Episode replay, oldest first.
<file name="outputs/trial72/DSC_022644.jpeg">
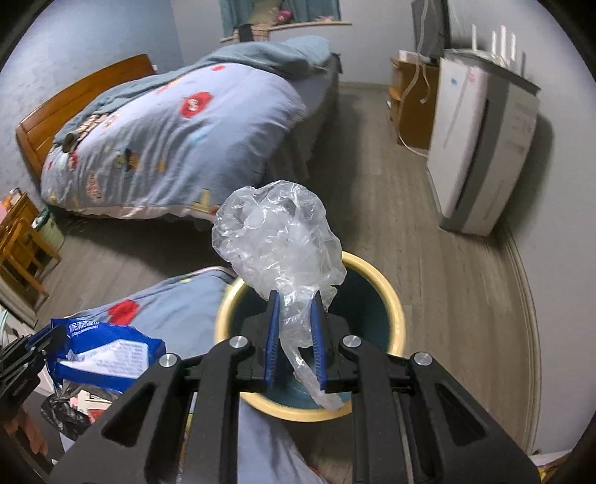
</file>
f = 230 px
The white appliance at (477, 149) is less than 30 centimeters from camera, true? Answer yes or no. no
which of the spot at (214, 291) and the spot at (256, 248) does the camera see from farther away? Looks like the spot at (214, 291).
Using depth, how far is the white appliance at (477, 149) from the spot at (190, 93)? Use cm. Somewhere around 75.5 centimeters.
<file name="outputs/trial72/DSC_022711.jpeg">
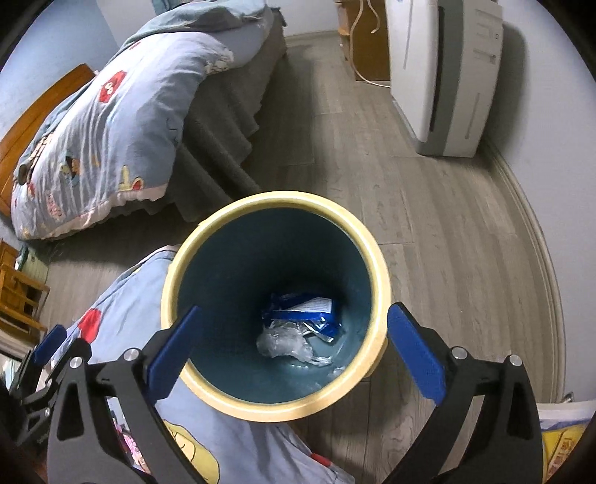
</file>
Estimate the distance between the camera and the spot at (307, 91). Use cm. 95.9 centimeters.
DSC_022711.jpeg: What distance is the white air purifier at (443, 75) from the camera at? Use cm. Around 36.1 centimeters.
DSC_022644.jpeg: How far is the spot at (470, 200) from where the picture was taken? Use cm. Estimated at 57.3 centimeters.
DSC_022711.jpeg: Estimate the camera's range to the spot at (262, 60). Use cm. Looks like 73.7 centimeters.
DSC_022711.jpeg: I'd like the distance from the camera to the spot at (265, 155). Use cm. It's roughly 75.0 centimeters from the lens.
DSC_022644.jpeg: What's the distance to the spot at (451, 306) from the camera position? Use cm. Approximately 51.9 centimeters.
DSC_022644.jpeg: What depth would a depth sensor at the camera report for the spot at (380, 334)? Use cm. About 31.8 centimeters from the camera.
